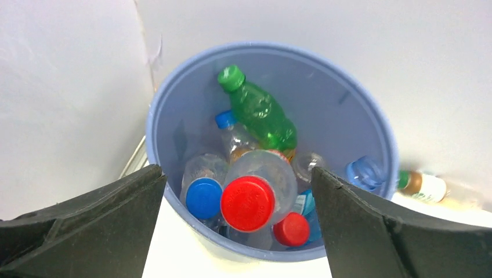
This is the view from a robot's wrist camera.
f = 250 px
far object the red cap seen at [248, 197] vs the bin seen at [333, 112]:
bin
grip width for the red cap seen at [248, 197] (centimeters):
3.2
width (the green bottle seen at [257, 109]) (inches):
2.0
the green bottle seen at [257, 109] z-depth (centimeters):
30.8
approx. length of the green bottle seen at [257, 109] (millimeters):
137
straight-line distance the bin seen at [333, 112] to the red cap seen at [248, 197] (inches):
7.3
